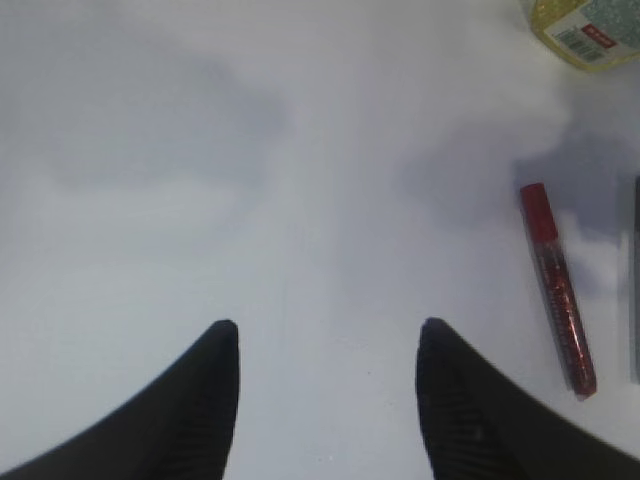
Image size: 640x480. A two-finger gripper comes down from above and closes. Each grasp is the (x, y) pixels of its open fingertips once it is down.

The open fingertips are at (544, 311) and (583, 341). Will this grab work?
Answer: No

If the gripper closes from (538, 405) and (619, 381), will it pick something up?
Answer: No

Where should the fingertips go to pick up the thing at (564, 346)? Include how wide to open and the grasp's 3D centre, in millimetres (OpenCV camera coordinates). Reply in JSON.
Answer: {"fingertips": [[524, 298], [582, 280]], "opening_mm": 36, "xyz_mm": [137, 39, 290]}

